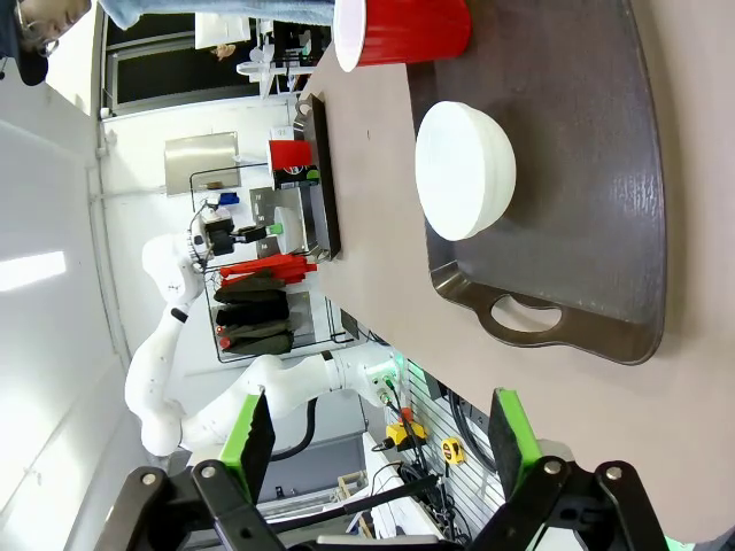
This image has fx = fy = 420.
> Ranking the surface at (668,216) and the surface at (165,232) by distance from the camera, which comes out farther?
The surface at (165,232) is further away.
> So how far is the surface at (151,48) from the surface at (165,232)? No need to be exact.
Somewhere around 198 cm.
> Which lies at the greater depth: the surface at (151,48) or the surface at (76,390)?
That would be the surface at (151,48).
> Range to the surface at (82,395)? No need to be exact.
Depth: 275 cm.
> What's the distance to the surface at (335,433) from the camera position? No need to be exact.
Looks like 491 cm.
